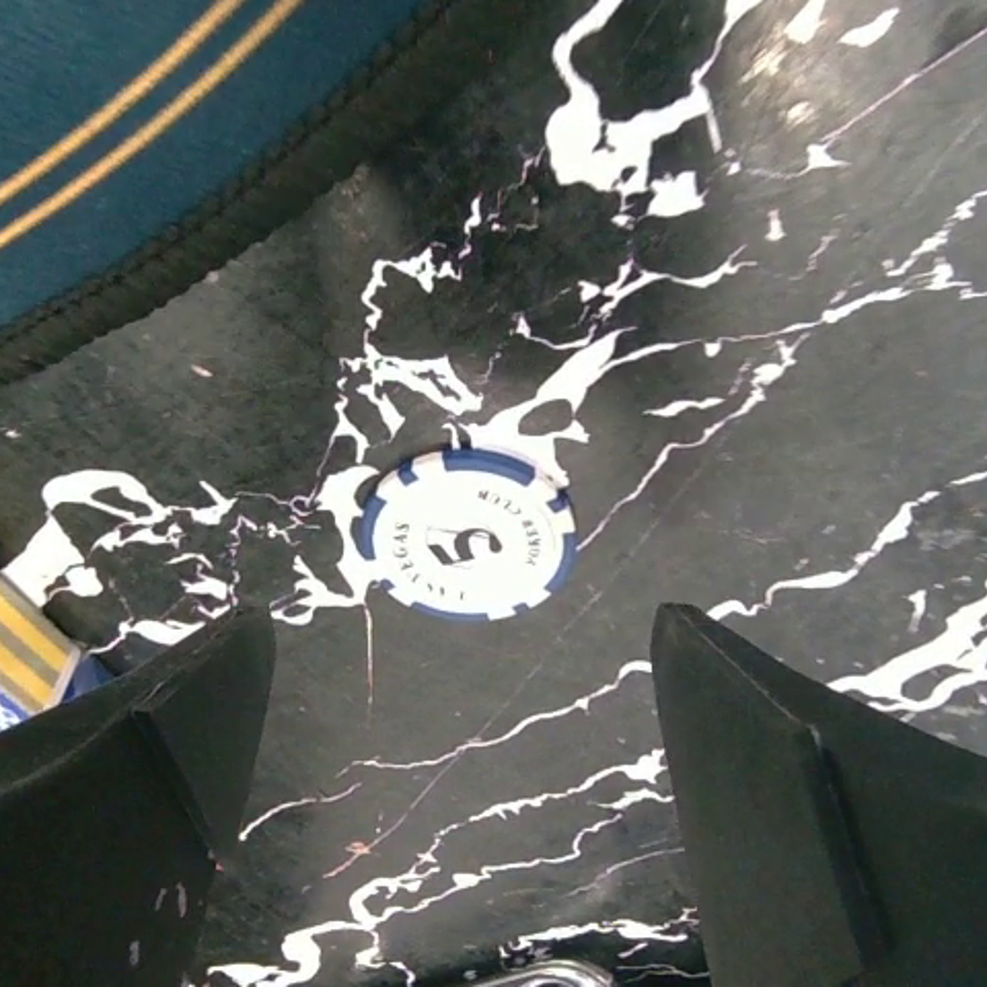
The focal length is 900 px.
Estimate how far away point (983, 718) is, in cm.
19.7
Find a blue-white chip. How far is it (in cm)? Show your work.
Pixel: (467, 539)
Opposite edges: (358, 534), (576, 534)
Size in pixels = 576 − 358 = 218 px
Physical size ≈ 4.1 cm
Depth = focal length × physical size ÷ size in pixels = 900 × 4.1 ÷ 218 = 16.9 cm
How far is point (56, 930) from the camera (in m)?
0.07
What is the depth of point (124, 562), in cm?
17.6
